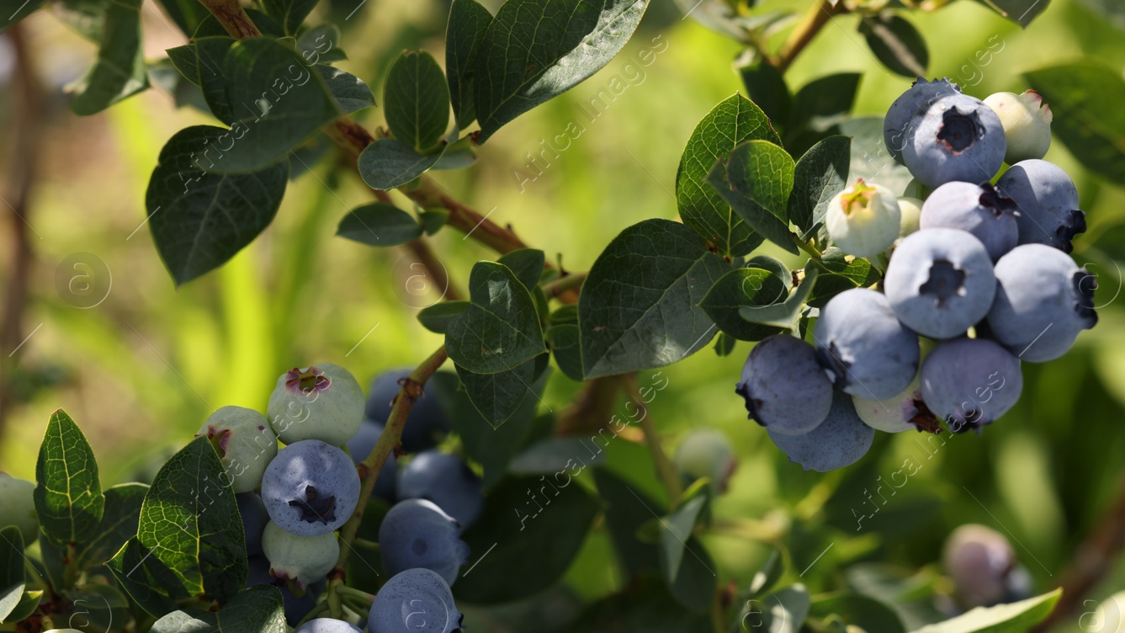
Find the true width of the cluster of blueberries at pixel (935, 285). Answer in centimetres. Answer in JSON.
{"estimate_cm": 3}
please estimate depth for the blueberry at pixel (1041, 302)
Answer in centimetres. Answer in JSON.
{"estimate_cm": 17}
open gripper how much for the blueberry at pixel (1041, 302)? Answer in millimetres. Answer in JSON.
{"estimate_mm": 14}
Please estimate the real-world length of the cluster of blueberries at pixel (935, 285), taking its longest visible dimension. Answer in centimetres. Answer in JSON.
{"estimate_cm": 5}
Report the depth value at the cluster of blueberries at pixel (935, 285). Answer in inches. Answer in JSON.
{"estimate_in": 7}
